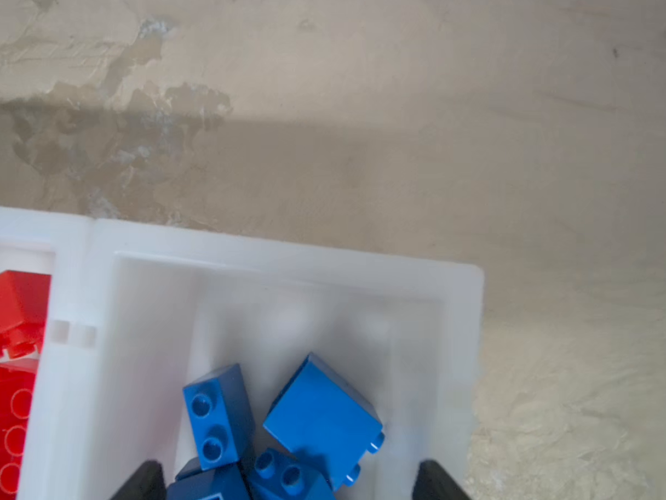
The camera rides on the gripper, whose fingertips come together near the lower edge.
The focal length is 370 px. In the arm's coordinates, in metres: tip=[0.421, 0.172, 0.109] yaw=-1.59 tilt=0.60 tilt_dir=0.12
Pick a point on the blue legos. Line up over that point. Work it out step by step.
Blue legos: pixel (316, 426)
Spot straight below the gripper: (305, 432)
Gap right in the image ~ 0.005 m
Gap up in the image ~ 0.002 m
Image right, in the arm's axes = (cos(yaw), sin(yaw)) = (cos(-1.59), sin(-1.59)) = (-0.019, -1.000)
Image up, in the arm's axes = (-sin(yaw), cos(yaw)) = (1.000, -0.019)
Move = gap right * image right + gap up * image up = 0.005 * (-0.019, -1.000) + 0.002 * (1.000, -0.019) = (0.002, -0.005) m
Goal = tip + move = (0.421, 0.172) + (0.002, -0.005) = (0.423, 0.167) m
Distance to move = sqrt(0.002**2 + (-0.005)**2) = 0.005 m
Lined up before the move (within 0.02 m)? 0.005 < 0.02, so yes
